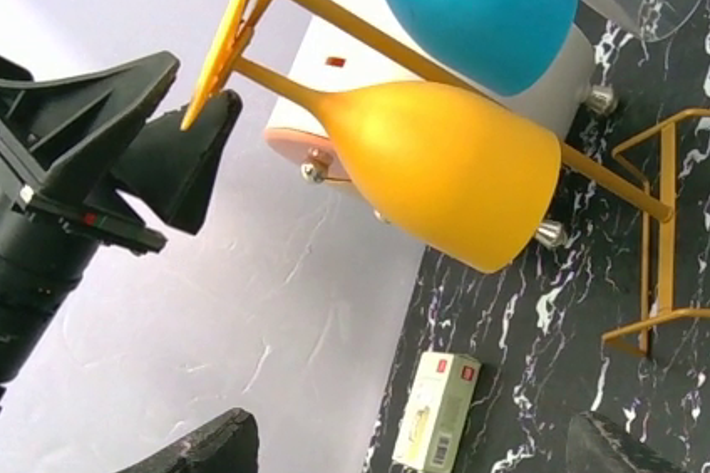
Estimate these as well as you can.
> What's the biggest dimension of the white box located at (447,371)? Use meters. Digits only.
0.11
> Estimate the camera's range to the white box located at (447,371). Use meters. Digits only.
0.67
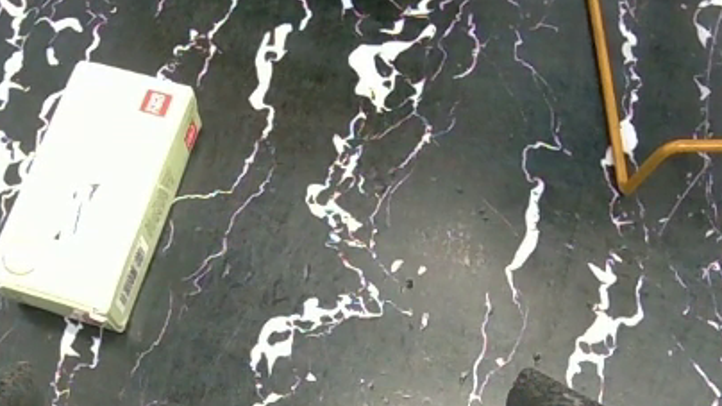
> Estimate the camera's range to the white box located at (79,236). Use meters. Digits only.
0.32
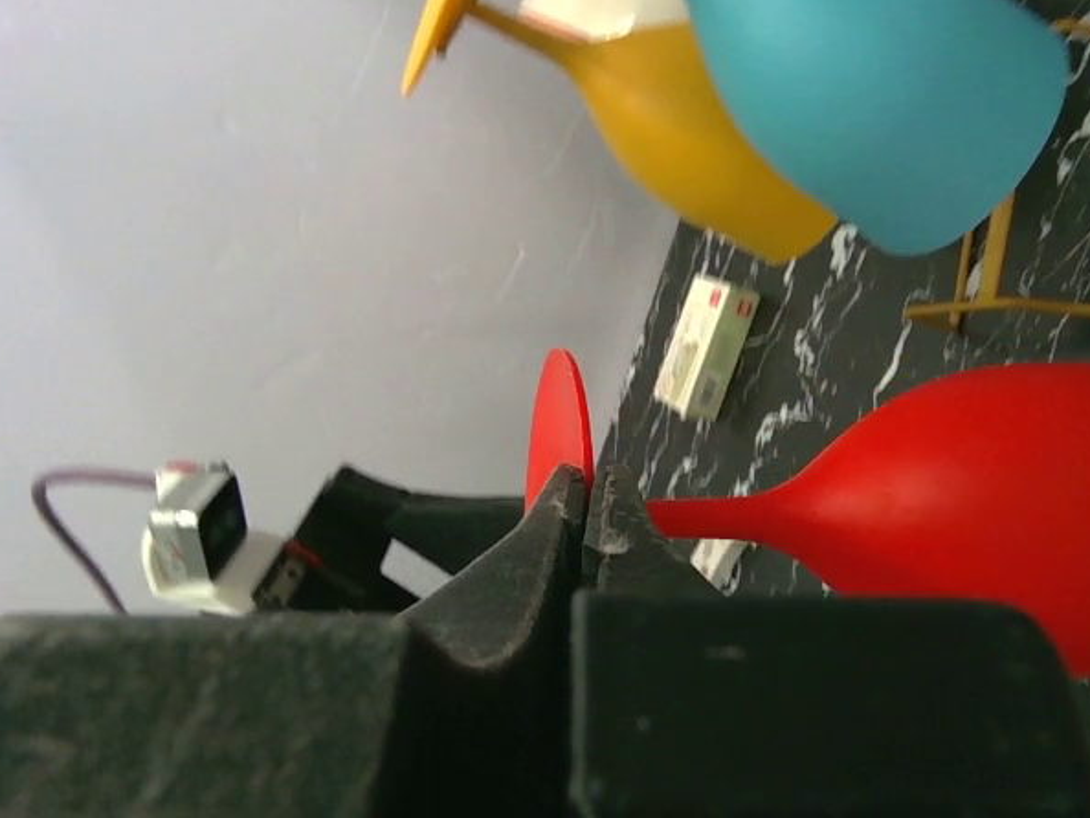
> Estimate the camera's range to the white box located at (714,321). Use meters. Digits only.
0.65
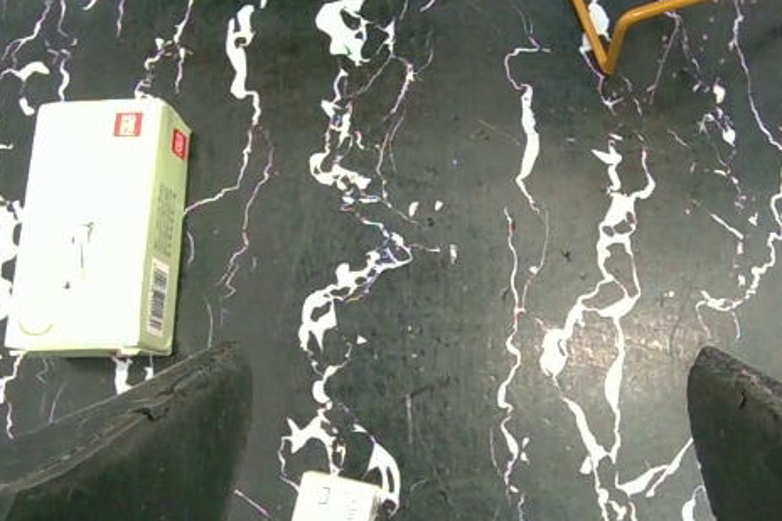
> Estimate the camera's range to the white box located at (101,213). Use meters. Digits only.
0.31
